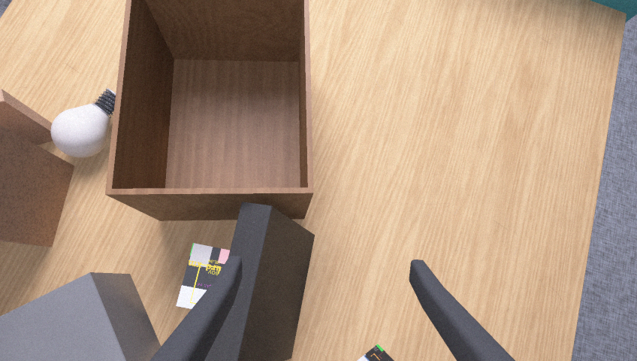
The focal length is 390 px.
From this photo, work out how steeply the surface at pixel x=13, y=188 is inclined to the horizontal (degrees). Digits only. 90
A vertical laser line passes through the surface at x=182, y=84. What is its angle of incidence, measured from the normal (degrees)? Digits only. 0
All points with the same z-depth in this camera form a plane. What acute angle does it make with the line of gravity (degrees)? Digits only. 75
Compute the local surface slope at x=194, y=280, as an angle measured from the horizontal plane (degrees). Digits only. 0
